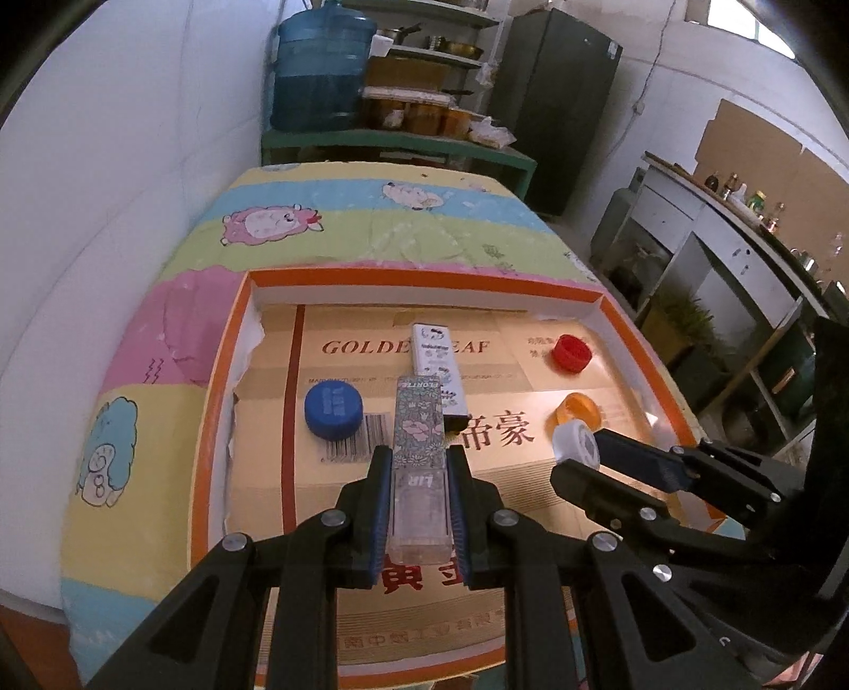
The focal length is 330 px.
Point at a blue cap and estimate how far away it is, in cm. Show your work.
Location: (331, 403)
Endpoints: (333, 380), (333, 440)
Apparent size = 440 − 380 = 60 px
Actual size ≈ 3.0 cm
Distance = focal length × actual size / apparent size = 330 × 3.0 / 60 = 16.5 cm
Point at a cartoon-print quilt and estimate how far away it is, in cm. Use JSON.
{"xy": [378, 214], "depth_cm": 34.9}
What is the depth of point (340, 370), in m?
0.189
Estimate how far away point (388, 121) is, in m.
0.719
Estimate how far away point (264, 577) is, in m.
0.062
